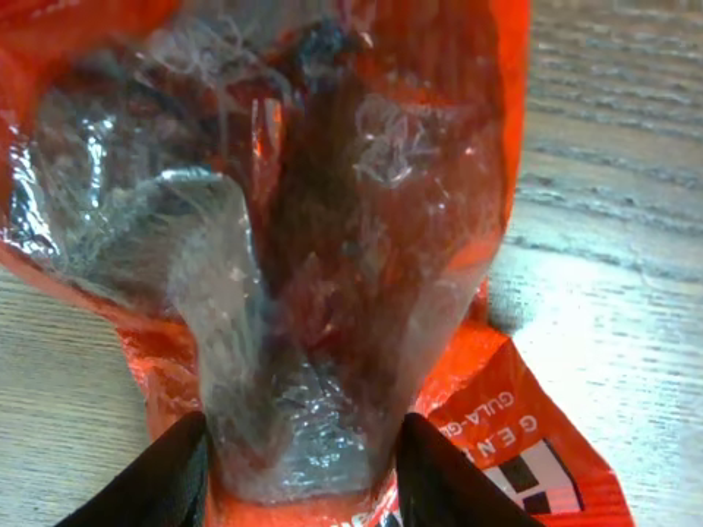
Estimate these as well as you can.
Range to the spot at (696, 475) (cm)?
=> 14.4
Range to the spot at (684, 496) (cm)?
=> 14.8
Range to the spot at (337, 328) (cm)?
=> 8.0
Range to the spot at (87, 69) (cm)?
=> 8.2
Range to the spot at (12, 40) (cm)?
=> 8.3
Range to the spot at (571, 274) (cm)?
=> 11.4
